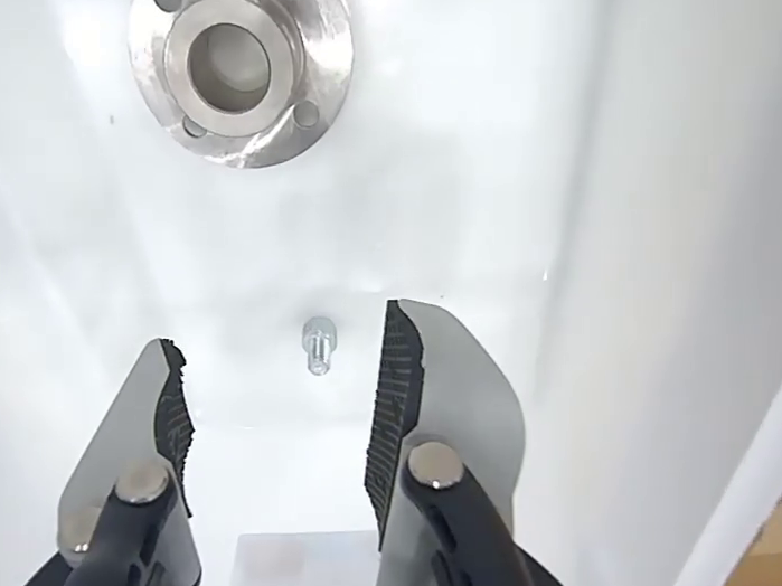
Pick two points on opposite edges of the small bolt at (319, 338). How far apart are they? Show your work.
Real span ≈ 2.1 cm
Endpoints: (319, 317), (319, 376)
Span in the image = 376 − 317 = 59 px
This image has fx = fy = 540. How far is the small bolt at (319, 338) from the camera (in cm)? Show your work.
Depth = focal length × real span / span in the image = 540 × 2.1 / 59 = 19.2 cm
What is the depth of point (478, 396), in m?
0.099
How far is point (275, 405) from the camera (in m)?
0.223
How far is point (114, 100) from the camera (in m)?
0.149
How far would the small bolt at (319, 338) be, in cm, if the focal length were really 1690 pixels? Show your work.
Depth = focal length × real span / span in the image = 1690 × 2.1 / 59 = 60.2 cm
